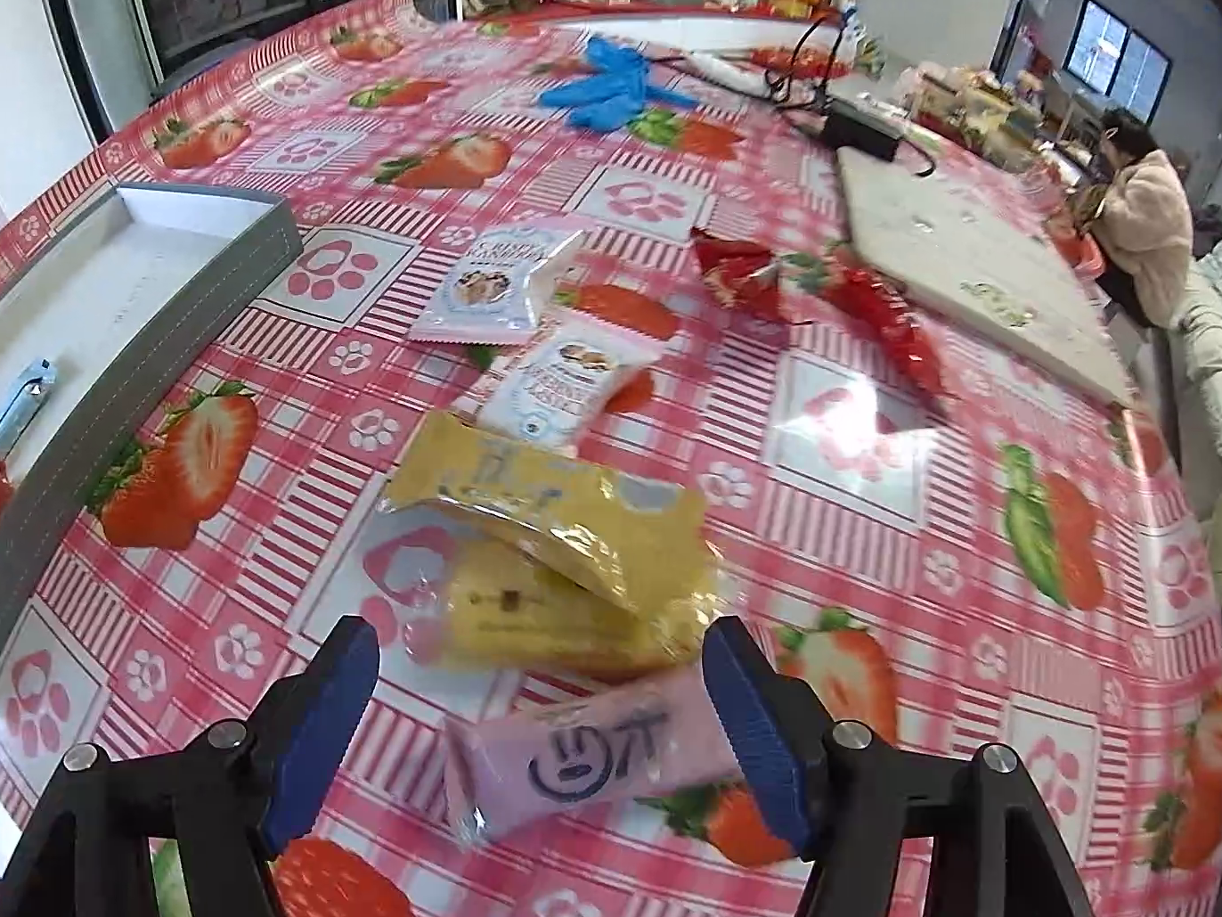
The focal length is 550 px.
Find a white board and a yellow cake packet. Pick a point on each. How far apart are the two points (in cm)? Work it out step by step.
White board: at (957, 257), depth ≈ 25.8 cm
Yellow cake packet: at (624, 536), depth ≈ 14.9 cm
Gap across the image ≈ 29.4 cm
Depth gap = 25.8 − 14.9 = 10.9 cm
Straight-line distance = √(gap across the image² + depth gap²) = √(29.4² + 10.9²) = 31.4 cm
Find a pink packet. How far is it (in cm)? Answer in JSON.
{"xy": [649, 736], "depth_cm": 12.6}
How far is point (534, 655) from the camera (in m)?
0.14
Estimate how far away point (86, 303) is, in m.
0.25
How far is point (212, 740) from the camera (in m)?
0.07
